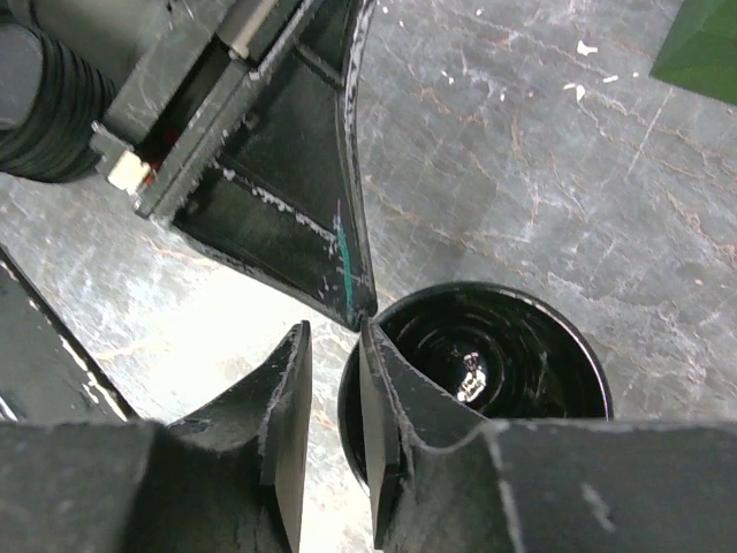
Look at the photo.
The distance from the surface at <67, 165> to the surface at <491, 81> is 26 cm.
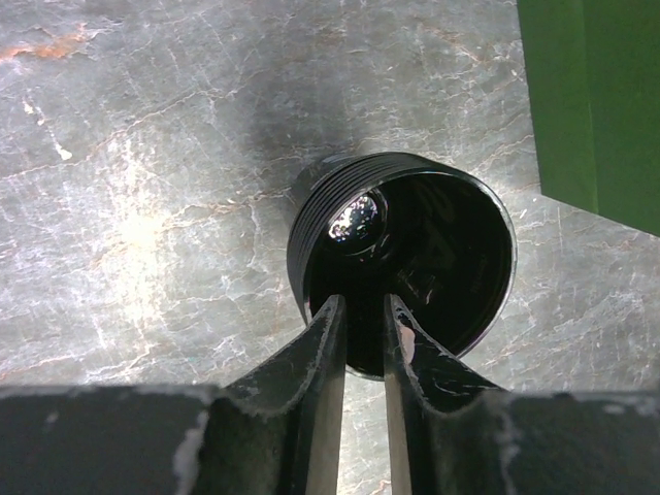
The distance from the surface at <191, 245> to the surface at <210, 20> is 12 cm.
